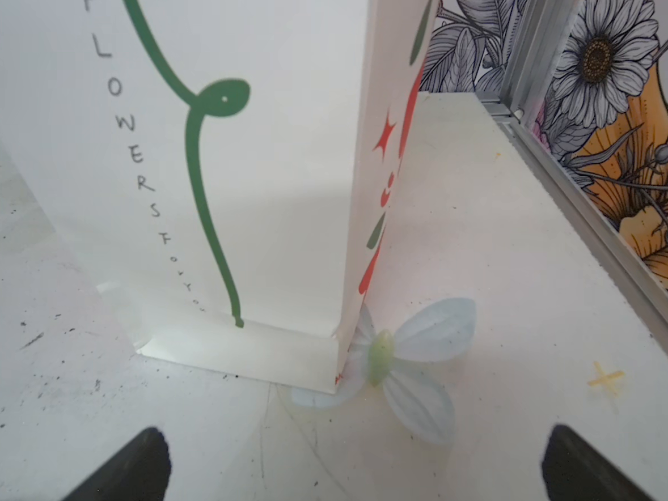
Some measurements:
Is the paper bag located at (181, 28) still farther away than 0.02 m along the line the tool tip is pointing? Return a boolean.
True
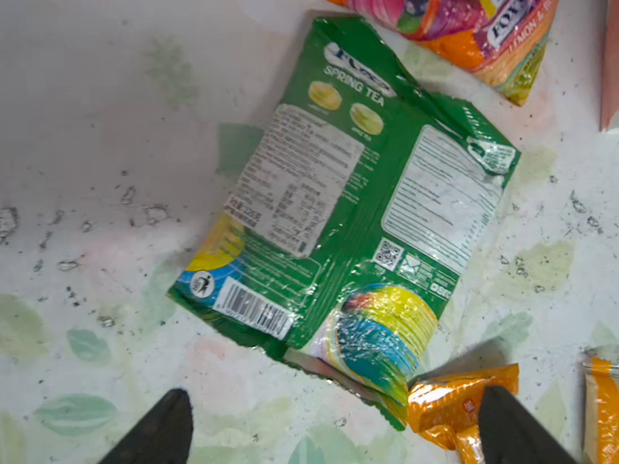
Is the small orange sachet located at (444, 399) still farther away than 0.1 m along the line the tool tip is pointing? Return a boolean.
False
